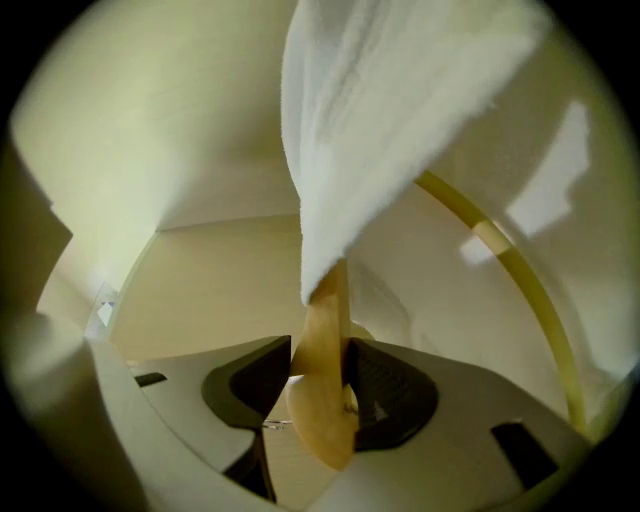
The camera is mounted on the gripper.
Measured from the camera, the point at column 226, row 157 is 22.5 centimeters away.
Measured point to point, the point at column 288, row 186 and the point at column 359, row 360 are 31.9 centimeters apart.
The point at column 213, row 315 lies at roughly 18.2 centimeters from the camera.
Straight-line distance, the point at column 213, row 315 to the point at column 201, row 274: 8.6 centimeters.
